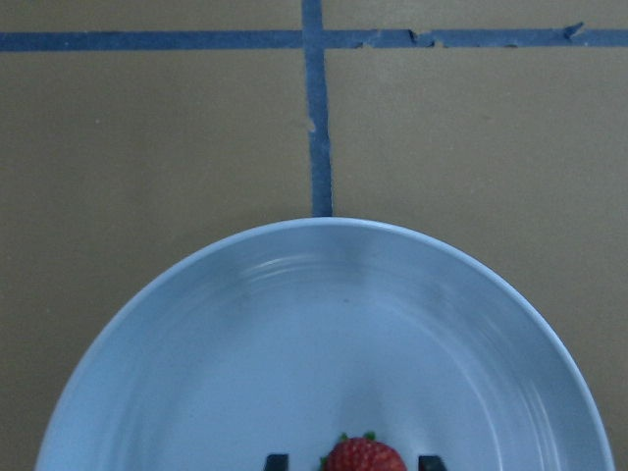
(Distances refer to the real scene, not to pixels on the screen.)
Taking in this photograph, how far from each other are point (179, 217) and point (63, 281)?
5.3 centimetres

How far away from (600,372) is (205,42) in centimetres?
22.8

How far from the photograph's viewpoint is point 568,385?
0.17 meters

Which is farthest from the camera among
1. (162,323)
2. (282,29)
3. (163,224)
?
(282,29)

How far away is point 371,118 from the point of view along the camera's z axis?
20.9 cm

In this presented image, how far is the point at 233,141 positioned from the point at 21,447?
148 mm

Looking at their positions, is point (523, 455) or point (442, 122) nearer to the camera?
point (523, 455)

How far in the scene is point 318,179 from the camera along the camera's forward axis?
7.93 inches

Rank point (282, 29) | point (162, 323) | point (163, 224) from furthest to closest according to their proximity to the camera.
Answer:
point (282, 29) > point (163, 224) > point (162, 323)

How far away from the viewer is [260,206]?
0.648 feet

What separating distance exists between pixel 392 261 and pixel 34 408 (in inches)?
5.96

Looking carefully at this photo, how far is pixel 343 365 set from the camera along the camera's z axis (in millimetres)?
184

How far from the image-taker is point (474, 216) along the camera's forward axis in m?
0.20

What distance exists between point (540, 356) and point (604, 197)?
87 millimetres

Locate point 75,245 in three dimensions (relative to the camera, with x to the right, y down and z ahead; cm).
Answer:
(-10.0, 0.5, 18.9)

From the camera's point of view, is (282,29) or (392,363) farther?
(282,29)

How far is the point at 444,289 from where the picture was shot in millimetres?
182

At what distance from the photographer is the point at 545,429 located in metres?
0.18

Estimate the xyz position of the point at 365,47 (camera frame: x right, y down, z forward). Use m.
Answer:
(0.024, -0.089, 0.216)

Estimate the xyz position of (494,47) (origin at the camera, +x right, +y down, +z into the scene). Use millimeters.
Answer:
(87, -91, 220)

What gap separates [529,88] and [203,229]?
0.17m

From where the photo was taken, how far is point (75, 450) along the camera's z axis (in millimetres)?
156

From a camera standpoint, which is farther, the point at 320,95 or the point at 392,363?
the point at 320,95
